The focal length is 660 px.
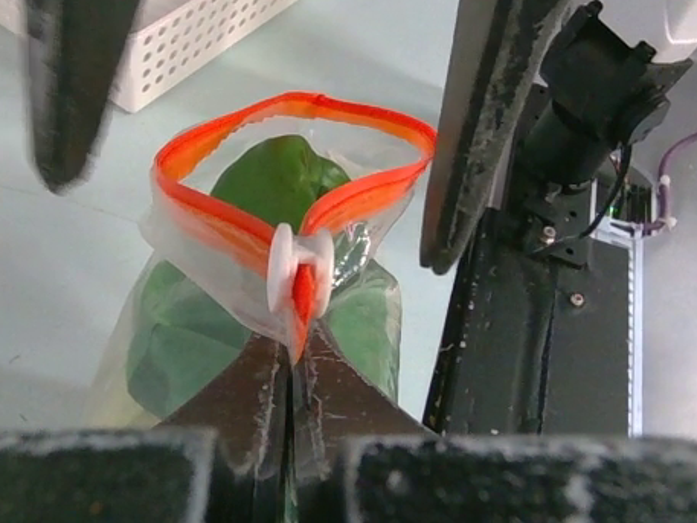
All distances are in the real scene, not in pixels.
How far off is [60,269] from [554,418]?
1.094 feet

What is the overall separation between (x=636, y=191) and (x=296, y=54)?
32.1cm

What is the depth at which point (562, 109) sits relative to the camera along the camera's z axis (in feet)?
1.67

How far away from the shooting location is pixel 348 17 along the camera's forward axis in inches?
25.02

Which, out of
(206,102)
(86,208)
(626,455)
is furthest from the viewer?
(206,102)

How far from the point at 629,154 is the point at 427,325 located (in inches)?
8.10

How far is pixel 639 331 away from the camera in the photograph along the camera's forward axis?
0.50 meters

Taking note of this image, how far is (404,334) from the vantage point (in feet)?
1.49

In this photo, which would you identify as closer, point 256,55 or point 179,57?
point 179,57

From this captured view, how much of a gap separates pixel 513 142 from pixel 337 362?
1.658 feet

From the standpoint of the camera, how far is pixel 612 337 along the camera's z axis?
1.590 feet

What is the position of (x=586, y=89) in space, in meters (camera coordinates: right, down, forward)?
(0.166, -0.121, 0.468)

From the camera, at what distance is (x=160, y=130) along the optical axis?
0.50 m

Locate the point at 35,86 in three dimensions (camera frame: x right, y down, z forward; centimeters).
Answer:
(-5.0, -2.8, 10.0)

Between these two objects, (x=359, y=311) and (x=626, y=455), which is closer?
(x=626, y=455)

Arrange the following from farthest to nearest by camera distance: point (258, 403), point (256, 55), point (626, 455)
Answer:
point (256, 55) > point (258, 403) > point (626, 455)

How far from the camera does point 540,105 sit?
0.60m

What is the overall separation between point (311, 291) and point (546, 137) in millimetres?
448

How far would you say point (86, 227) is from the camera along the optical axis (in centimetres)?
43.6

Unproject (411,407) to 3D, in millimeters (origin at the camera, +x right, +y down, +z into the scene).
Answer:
(39, 92, 423)

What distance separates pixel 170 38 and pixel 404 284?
0.25 metres

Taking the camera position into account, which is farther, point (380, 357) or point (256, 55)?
point (256, 55)

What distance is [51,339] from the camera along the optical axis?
388 millimetres
